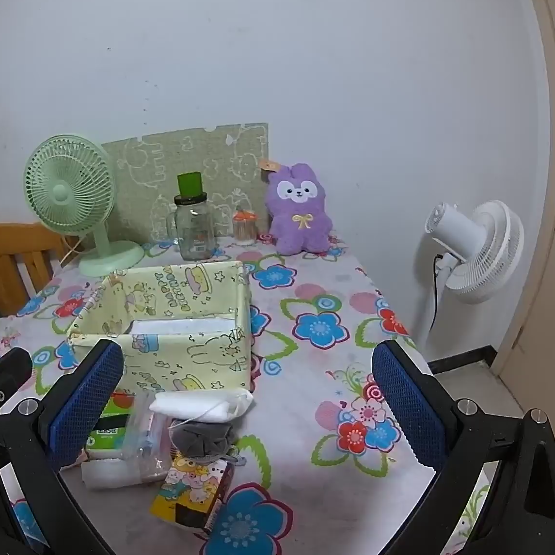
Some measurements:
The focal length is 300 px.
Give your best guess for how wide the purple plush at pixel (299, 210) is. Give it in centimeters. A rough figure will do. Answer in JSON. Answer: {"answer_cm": 13}
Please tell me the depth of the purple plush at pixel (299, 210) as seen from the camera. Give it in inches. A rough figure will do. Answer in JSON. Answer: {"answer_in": 25}
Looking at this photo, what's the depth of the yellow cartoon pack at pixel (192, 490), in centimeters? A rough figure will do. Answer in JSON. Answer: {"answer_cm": 19}
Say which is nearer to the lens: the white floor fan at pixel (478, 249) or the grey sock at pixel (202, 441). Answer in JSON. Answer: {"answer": "grey sock"}
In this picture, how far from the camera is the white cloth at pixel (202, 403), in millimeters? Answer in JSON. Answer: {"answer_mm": 227}
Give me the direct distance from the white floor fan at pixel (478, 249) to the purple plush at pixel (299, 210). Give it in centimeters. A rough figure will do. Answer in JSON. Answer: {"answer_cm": 48}
